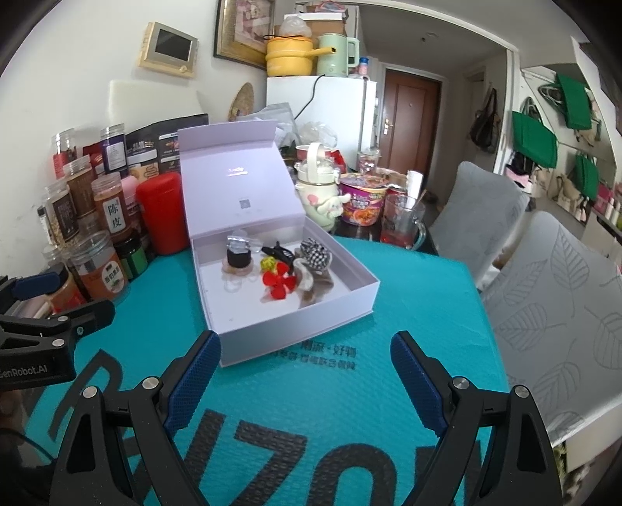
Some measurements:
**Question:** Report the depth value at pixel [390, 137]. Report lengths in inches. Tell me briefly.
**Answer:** The z-distance from the camera to pixel [390, 137] is 126.8 in.

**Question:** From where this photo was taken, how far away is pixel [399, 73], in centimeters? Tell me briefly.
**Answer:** From the lens, pixel [399, 73] is about 256.1 cm away.

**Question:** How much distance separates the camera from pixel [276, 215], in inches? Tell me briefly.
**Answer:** The range from the camera to pixel [276, 215] is 17.0 in.

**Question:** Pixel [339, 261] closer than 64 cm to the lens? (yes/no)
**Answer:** Yes.

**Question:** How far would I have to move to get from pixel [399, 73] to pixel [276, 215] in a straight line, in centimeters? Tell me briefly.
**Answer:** A straight line from pixel [399, 73] to pixel [276, 215] would be 383.1 cm long.

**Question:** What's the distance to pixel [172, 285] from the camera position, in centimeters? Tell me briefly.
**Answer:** Looking through the camera, pixel [172, 285] is about 36.0 cm away.

